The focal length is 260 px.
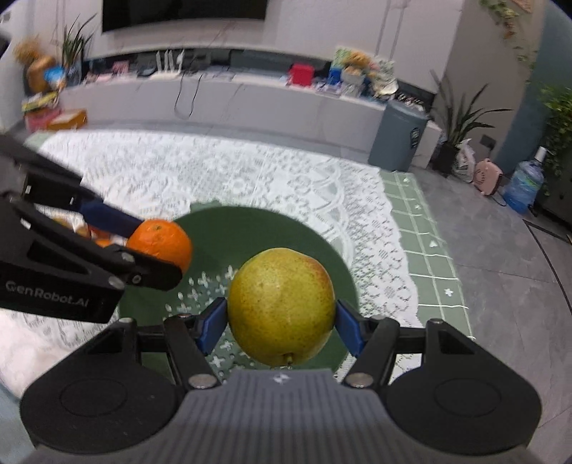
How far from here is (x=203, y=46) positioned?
1.389 meters

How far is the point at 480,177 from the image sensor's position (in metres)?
1.545

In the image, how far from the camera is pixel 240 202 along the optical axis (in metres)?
0.411

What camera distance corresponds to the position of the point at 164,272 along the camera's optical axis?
0.144m

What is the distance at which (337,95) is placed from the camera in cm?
139.7

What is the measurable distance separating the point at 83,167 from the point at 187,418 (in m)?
0.590

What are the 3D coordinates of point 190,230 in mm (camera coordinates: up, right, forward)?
(11, -94, 263)

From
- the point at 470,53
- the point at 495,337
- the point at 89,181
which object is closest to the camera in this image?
the point at 89,181

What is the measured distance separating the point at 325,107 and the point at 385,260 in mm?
1325

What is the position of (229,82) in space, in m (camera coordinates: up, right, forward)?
(0.927, -0.307, 1.351)

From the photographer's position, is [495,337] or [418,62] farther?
[418,62]

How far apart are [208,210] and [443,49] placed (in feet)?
6.322

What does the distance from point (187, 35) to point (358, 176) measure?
1681 mm

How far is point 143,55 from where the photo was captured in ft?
4.654

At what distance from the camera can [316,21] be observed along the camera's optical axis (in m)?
1.230

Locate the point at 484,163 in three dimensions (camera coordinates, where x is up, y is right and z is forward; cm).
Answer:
(56.5, 148.0, 149.0)

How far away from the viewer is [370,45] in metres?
1.298

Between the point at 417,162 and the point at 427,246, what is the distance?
1430 mm

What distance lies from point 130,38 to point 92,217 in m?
2.114

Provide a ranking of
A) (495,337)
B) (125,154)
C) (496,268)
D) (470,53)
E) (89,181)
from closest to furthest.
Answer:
(89,181) → (125,154) → (495,337) → (496,268) → (470,53)

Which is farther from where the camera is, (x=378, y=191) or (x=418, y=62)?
(x=418, y=62)

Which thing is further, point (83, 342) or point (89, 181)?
point (89, 181)

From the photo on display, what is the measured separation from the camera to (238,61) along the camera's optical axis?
1496mm
